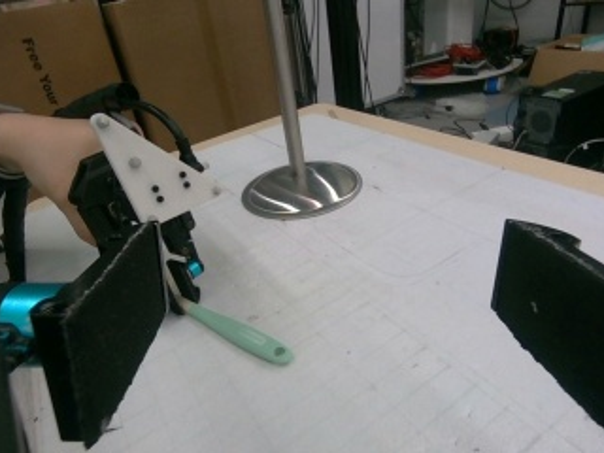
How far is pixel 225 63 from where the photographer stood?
6.332ft

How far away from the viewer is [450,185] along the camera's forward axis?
1.483ft

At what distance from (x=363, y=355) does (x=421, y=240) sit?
141 millimetres

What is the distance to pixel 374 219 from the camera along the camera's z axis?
0.417m

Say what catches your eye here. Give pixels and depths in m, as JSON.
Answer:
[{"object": "handle", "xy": [236, 338], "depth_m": 0.300}]

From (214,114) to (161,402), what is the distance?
6.195 feet

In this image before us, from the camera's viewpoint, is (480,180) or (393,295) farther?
(480,180)

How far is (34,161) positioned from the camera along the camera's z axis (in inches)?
11.52

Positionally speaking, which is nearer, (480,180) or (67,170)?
(67,170)

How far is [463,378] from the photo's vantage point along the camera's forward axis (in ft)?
0.816

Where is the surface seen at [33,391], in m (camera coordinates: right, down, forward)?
(-0.194, 0.119, 0.285)

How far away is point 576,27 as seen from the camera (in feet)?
9.403

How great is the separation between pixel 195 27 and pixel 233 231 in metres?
1.687

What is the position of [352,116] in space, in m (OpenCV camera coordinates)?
(0.087, -0.194, 0.724)

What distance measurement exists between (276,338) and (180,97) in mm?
1818

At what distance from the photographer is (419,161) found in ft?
1.704

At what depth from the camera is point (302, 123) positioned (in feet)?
2.346

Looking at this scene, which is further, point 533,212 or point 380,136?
point 380,136
